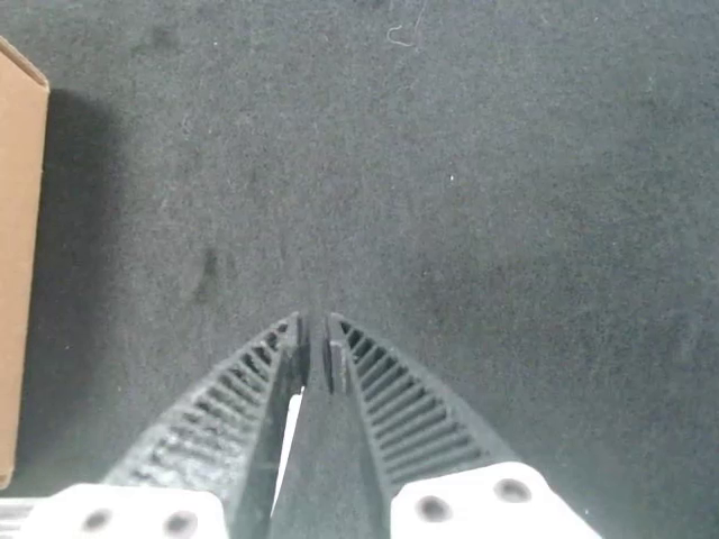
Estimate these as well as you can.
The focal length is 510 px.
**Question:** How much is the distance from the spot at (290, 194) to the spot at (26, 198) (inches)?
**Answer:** 3.9 inches

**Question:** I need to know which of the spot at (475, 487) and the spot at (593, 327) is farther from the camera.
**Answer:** the spot at (593, 327)

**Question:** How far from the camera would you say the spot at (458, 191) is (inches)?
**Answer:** 7.4 inches

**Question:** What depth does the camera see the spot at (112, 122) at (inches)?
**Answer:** 7.9 inches

